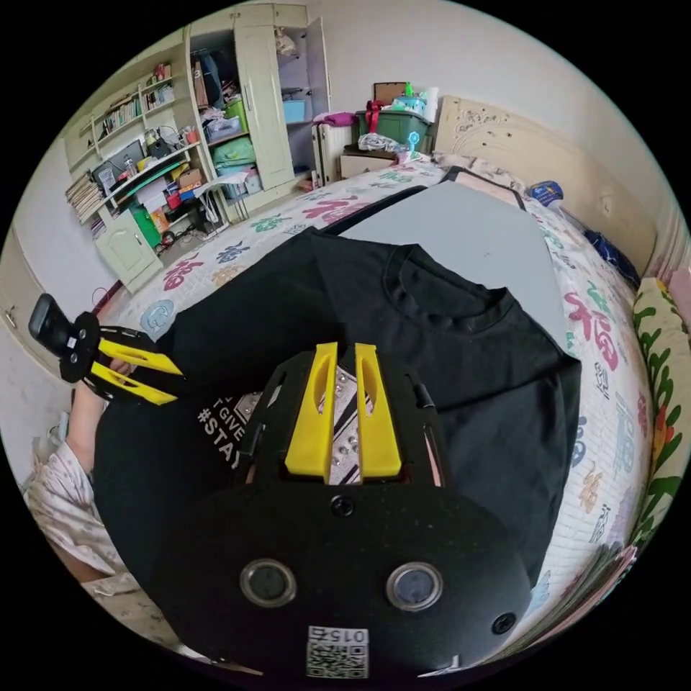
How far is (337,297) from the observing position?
1.777ft

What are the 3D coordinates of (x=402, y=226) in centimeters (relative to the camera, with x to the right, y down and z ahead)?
(23.7, -53.4, 75.4)

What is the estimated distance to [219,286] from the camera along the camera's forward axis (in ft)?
2.121

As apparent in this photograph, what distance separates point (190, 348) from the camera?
0.487 m

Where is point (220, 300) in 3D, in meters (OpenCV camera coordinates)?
(-0.408, -0.166, 0.576)

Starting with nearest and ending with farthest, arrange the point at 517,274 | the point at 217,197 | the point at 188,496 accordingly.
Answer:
the point at 188,496, the point at 517,274, the point at 217,197

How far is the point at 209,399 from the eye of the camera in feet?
1.379

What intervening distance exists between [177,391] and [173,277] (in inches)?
27.41

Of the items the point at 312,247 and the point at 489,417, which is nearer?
the point at 489,417

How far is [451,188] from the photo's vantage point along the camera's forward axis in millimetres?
1120

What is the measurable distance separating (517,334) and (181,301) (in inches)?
46.15

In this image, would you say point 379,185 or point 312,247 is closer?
point 312,247

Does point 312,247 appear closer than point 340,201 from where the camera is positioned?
Yes

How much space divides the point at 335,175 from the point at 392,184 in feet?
8.700

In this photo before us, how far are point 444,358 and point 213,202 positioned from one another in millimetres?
4039

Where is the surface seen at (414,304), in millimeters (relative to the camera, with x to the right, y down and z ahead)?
(184, -126, 521)

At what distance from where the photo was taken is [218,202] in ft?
8.222

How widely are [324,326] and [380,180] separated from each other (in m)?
1.498

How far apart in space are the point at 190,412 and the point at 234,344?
8.26 inches

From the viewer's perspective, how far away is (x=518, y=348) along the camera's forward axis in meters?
0.445

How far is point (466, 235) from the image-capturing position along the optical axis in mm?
731

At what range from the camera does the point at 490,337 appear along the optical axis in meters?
0.466

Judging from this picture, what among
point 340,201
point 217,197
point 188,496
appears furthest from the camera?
point 217,197
